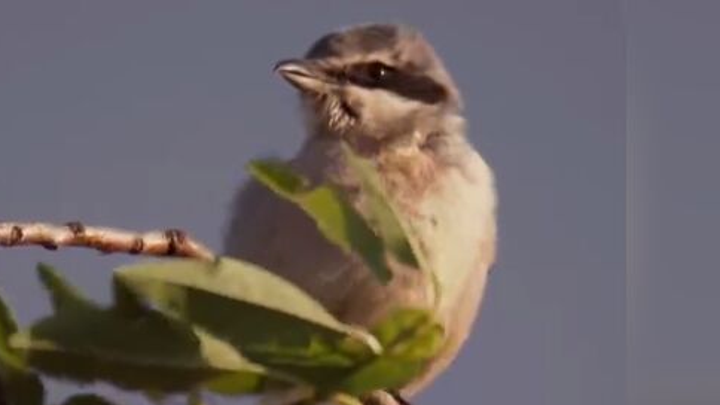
(1) Set the gripper width for the green leaf at column 249, row 311: how wide is it (meters)?
Solution: That'd be about 0.017 m.
(2) Measure longest side of the green leaf at column 249, row 311. I need it in meters.
Solution: It comes to about 0.055 m.
